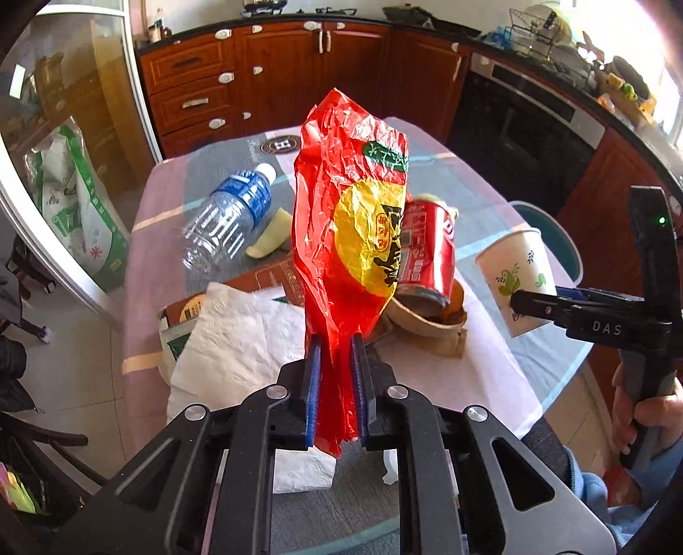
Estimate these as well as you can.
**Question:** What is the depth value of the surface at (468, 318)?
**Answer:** It's roughly 0.245 metres from the lens.

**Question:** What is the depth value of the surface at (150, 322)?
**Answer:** It's roughly 0.222 metres from the lens.

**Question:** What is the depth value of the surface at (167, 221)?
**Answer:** It's roughly 0.305 metres from the lens.

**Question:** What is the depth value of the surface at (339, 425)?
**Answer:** It's roughly 0.106 metres from the lens.

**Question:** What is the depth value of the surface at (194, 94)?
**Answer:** It's roughly 0.833 metres from the lens.

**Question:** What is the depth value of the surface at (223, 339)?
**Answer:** It's roughly 0.179 metres from the lens.

